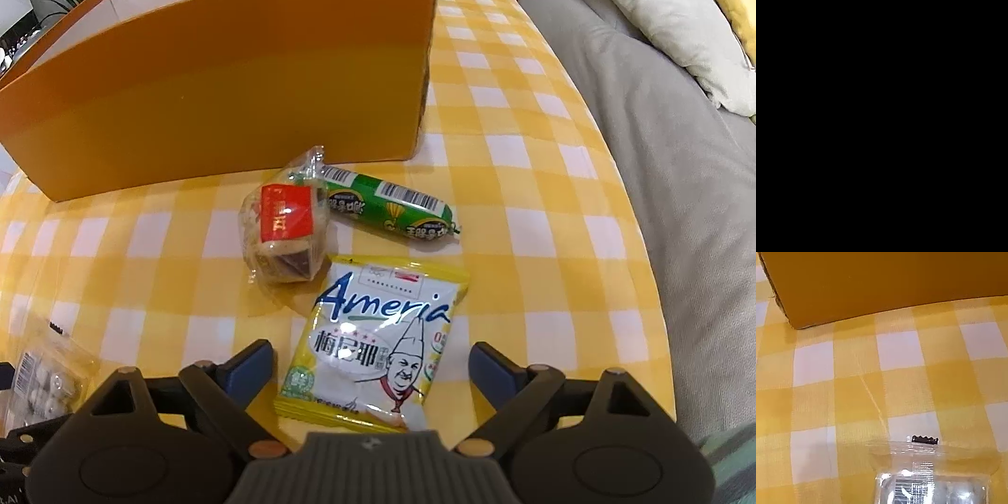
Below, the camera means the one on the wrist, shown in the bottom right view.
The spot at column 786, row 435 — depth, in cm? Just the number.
18.4
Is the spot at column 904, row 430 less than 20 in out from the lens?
yep
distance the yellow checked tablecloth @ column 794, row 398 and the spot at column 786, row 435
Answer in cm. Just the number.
2.5
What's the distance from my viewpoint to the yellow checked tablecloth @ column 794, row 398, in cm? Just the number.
19.8
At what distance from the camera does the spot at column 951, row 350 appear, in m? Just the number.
0.207
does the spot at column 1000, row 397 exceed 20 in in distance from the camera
nope
